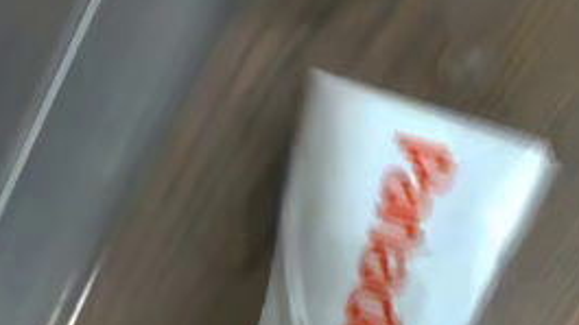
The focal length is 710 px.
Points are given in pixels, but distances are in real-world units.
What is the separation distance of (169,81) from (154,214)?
0.03 m

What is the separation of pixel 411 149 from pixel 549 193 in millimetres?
53

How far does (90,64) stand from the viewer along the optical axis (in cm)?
17.8

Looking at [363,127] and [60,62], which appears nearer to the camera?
[363,127]

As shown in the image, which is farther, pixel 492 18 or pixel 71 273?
pixel 71 273

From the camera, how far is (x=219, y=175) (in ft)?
0.58

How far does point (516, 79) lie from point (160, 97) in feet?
0.28

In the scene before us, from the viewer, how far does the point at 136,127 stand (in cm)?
17.9

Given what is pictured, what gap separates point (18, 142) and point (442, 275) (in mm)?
111

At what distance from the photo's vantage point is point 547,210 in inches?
6.65

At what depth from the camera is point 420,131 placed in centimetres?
13.5

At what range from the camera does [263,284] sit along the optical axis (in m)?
0.18

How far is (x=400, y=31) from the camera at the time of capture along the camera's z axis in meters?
0.17

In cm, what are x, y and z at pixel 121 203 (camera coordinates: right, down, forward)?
(-4.1, 1.0, 18.4)

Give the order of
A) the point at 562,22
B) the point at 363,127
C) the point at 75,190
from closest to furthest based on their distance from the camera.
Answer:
1. the point at 363,127
2. the point at 562,22
3. the point at 75,190

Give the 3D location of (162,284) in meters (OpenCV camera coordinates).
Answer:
(-0.032, 0.031, 0.186)

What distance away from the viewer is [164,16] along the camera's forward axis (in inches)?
6.79

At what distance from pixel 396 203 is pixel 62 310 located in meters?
0.10

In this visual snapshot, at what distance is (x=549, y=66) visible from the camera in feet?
0.53

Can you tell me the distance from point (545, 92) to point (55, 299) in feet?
0.44

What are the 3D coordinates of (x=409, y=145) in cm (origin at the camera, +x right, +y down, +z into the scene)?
(2.3, -0.3, 13.5)

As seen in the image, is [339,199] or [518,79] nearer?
[339,199]

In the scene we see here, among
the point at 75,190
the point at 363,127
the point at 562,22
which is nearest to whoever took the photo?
the point at 363,127
